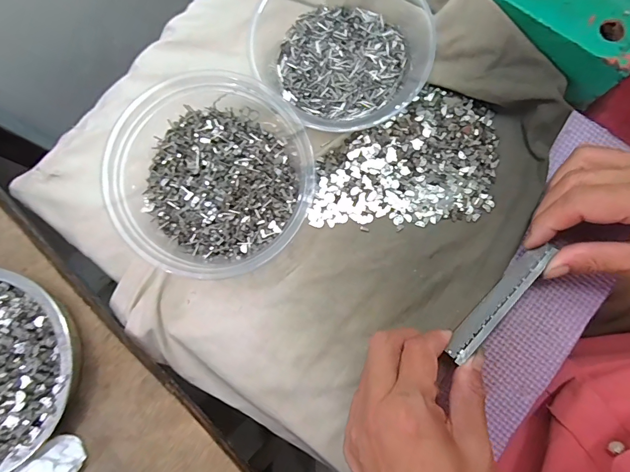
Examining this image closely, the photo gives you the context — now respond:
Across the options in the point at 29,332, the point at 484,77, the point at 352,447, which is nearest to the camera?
the point at 352,447

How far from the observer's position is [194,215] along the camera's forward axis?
10.15 inches

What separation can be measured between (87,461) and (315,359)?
6.13 inches

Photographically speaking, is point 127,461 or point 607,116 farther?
point 607,116

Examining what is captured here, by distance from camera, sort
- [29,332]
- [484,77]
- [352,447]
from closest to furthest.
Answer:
[352,447], [29,332], [484,77]

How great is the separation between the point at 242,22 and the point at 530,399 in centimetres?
35.7

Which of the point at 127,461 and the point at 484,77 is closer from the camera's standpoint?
the point at 127,461

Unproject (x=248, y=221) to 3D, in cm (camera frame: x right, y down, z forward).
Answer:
(-4.4, -1.0, 25.7)

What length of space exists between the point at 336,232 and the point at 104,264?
181 millimetres

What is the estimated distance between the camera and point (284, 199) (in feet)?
0.872

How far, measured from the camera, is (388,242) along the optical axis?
10.88 inches

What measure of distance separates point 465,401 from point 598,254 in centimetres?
11.9

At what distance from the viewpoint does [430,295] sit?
26.9cm

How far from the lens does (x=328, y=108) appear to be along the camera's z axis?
0.910ft

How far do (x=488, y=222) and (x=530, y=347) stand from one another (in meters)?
0.091

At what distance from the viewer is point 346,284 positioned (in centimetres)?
27.3

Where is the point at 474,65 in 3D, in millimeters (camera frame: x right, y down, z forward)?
(114, -123, 275)

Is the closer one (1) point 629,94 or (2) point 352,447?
(2) point 352,447

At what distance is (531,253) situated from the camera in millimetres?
251

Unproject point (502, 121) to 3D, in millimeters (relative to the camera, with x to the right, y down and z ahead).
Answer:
(137, -84, 281)

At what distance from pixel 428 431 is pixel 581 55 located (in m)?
0.250

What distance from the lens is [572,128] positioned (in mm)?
282

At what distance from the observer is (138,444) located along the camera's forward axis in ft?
0.792
